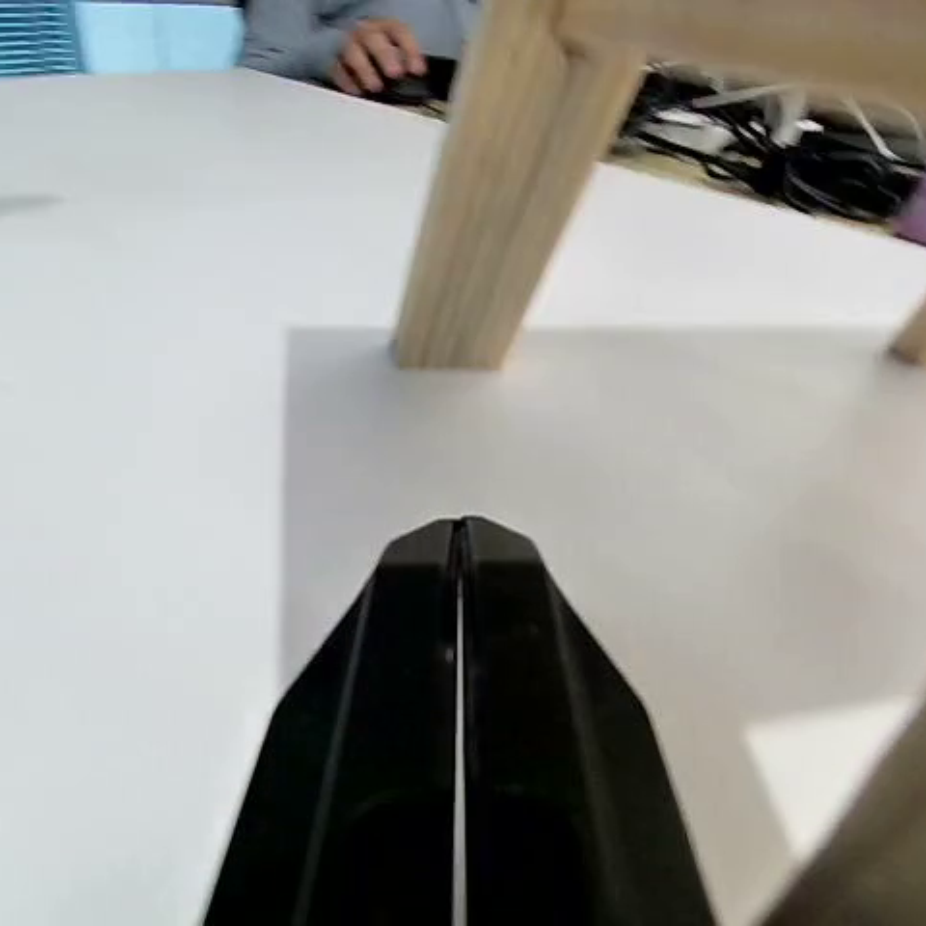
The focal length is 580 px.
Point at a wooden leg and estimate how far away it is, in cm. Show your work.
Pixel: (544, 105)
Opposite edges: (439, 169), (568, 214)
Apparent size = √((568 − 439)² + (214 − 169)²) = 137 px
Physical size ≈ 3.9 cm
Depth = focal length × physical size ÷ apparent size = 580 × 3.9 ÷ 137 = 16.5 cm
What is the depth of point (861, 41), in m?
0.093
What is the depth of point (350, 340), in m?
0.212
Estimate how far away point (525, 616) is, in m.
0.071
